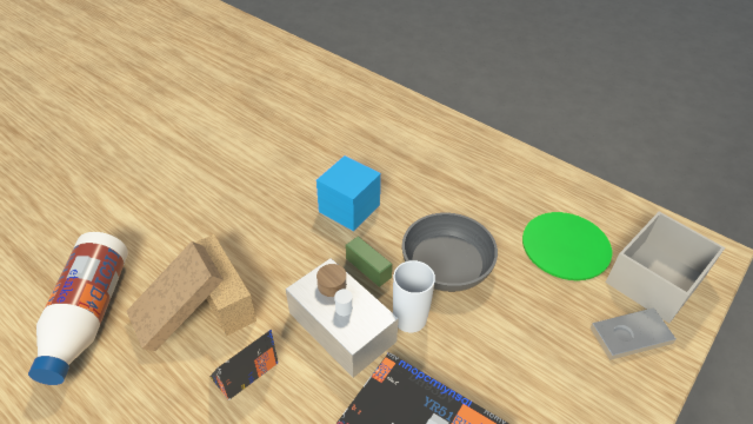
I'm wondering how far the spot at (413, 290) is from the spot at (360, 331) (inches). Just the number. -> 3.2
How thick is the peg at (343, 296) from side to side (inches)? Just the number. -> 0.6
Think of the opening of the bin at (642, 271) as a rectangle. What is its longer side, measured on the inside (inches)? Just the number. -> 3.2
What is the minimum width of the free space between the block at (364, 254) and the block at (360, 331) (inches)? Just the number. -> 1.3
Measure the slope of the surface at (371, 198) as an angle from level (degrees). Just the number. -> 90
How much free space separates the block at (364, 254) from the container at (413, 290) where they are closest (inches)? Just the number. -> 1.2
